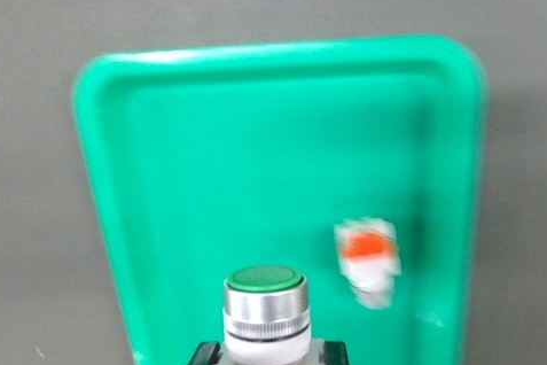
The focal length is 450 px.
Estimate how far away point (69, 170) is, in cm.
33.6
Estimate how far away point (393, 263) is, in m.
0.322
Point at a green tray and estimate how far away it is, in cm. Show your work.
Pixel: (229, 155)
Endpoints: (105, 239), (473, 218)
Size in the image = √((473 − 105)² + (239 − 218)²) = 369 px
Physical size ≈ 26.3 cm
Distance from the camera = focal length × physical size ÷ size in the image = 450 × 26.3 ÷ 369 = 32.1 cm
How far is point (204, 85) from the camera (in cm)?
30.8
